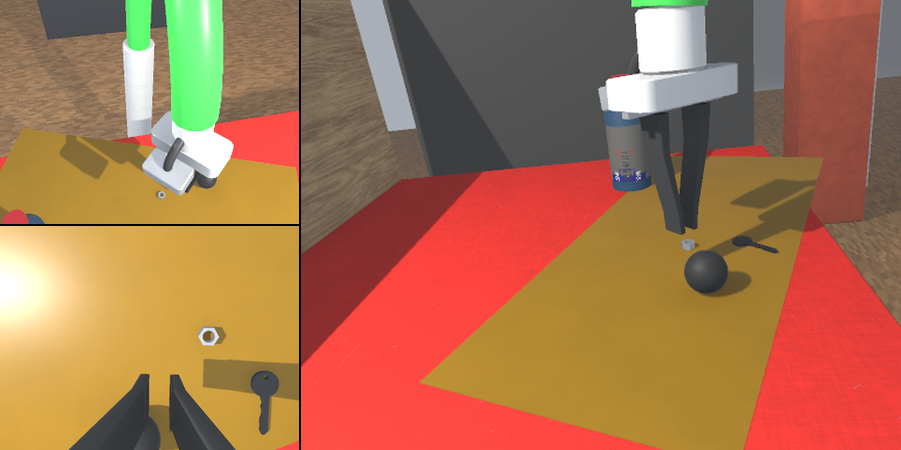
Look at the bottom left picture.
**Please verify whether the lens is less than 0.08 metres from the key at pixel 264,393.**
no

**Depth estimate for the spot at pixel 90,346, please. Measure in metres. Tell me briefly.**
It's about 0.168 metres away.

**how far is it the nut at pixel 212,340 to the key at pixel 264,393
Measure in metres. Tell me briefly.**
It's about 0.059 metres.

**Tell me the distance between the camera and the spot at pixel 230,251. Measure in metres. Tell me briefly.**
About 0.141 metres from the camera.

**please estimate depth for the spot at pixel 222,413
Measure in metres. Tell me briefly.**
Somewhere near 0.167 metres.

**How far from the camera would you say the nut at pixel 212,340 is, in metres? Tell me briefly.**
Depth: 0.151 metres.

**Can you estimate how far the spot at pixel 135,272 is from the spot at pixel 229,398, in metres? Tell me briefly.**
roughly 0.121 metres

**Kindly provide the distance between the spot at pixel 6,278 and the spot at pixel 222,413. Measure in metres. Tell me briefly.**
roughly 0.196 metres

